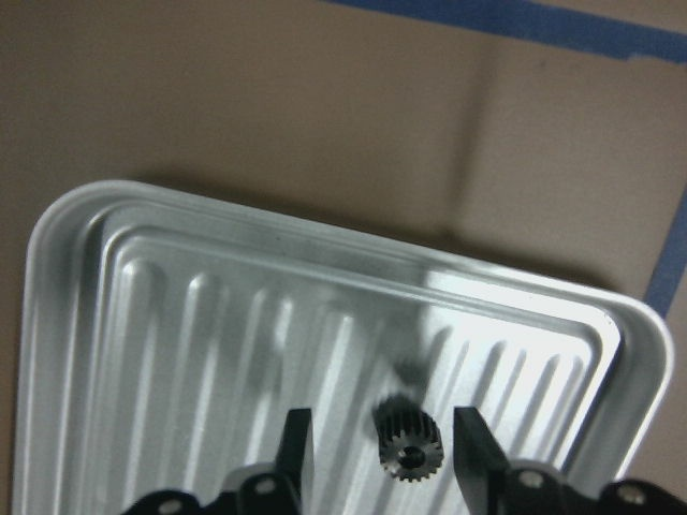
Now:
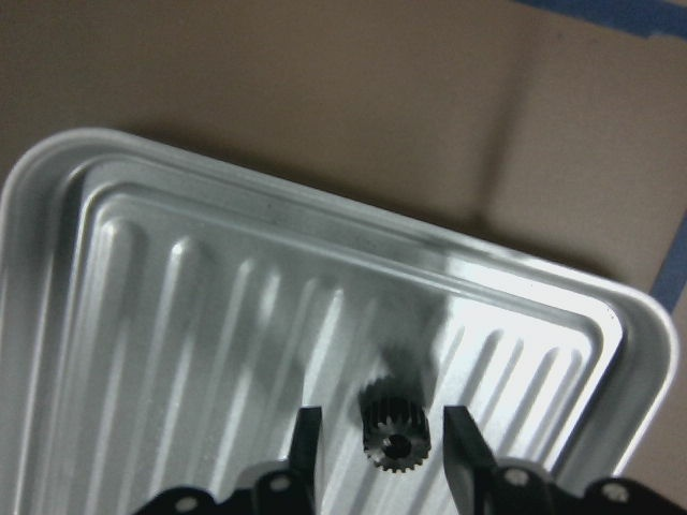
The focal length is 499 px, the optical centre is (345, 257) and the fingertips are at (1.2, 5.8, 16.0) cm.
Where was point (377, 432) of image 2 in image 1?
[392, 445]
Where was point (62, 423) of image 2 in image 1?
[94, 453]
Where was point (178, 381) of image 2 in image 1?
[201, 407]
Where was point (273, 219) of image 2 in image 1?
[282, 251]
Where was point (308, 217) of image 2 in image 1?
[315, 247]
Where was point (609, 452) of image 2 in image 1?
[614, 450]
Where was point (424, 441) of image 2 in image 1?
[437, 451]
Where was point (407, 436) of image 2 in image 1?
[420, 447]
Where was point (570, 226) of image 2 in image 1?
[564, 240]
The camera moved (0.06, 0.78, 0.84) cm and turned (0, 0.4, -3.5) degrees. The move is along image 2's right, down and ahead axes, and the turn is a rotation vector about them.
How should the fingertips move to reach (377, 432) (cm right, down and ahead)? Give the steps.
Same point in image 1: (392, 445)
Lens distortion: small
Without the rotation = (392, 445) rotated by (0, -0.4, 3.5) degrees = (377, 447)
Disparity in y = 447 − 432 = 15 px
Pixels from centre = 447 − 257 = 190 px
Depth = (focal length × move down − pixels from centre × move ahead) ÷ disparity = (499 × 0.78 − 190 × 0.84) ÷ 15 = (389.22 − 159.6) ÷ 15 = 229.62 ÷ 15 = 15.3 cm
Right of the camera = (x − centre x) × depth ÷ focal length = (377 − 345) × 15.3 ÷ 499 = 1.0 cm
Down from the camera = (y − centre y) × depth ÷ focal length = (432 − 257) × 15.3 ÷ 499 = 5.4 cm
From the fingertips = (right, down, depth) − fingertips = (1.0, 5.4, 15.3) − (1.2, 5.8, 16.0) = (-0.2, -0.4, -0.7) cm
Would closing now pinch that exact spot? yes
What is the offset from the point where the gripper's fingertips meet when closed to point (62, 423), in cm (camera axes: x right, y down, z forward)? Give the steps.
Same point in image 1: (94, 453)
Lens distortion: small
Without the rotation = (94, 453) rotated by (0, -0.4, 3.5) degrees = (78, 438)
Disparity in x = 78 − 62 = 16 px
Pixels from centre = 78 − 345 = -267 px
Depth = (focal length × move right − pixels from centre × move ahead) ÷ disparity = (499 × 0.06 − (-267) × 0.84) ÷ 16 = (29.94 − (-224.28)) ÷ 16 = 254.22 ÷ 16 = 15.9 cm
Right of the camera = (x − centre x) × depth ÷ focal length = (62 − 345) × 15.9 ÷ 499 = -9.0 cm
Down from the camera = (y − centre y) × depth ÷ focal length = (423 − 257) × 15.9 ÷ 499 = 5.3 cm
From the fingertips = (right, down, depth) − fingertips = (-9.0, 5.3, 15.9) − (1.2, 5.8, 16.0) = (-10.2, -0.5, -0.1) cm
Would closing now pinch that exact spot? no
